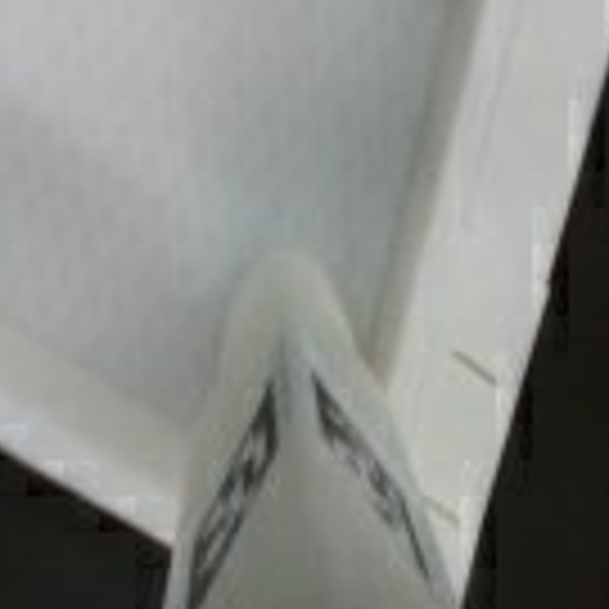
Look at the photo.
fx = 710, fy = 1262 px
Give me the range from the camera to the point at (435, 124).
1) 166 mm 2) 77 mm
1
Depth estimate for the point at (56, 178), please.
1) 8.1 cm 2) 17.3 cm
2
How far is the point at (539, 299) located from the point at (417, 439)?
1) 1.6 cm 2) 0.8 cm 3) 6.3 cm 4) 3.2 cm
4
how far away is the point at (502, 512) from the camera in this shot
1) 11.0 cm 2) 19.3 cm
2
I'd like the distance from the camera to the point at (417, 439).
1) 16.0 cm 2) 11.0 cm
1
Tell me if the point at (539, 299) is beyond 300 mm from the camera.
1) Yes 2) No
2
